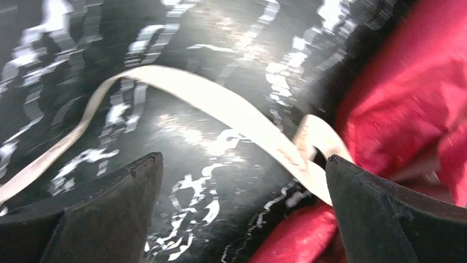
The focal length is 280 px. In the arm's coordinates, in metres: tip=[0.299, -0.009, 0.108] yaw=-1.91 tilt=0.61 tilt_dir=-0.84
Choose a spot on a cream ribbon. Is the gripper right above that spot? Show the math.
Cream ribbon: pixel (195, 89)
Where the gripper would land: (209, 112)
Offset right in the picture ≈ -0.010 m
Offset up in the picture ≈ 0.021 m
Picture right, in the arm's axes = (cos(yaw), sin(yaw)) = (cos(-1.91), sin(-1.91)) = (-0.333, -0.943)
Picture up, in the arm's axes = (-sin(yaw), cos(yaw)) = (0.943, -0.333)
Move = offset right × picture right + offset up × picture up = -0.010 × (-0.333, -0.943) + 0.021 × (0.943, -0.333) = (0.023, 0.002) m
Goal = tip + move = (0.299, -0.009) + (0.023, 0.002) = (0.322, -0.007) m
Length of the move = √(0.023² + 0.002²) = 0.023 m
Lined up (within 0.02 m)? 0.023 ≥ 0.02, so no
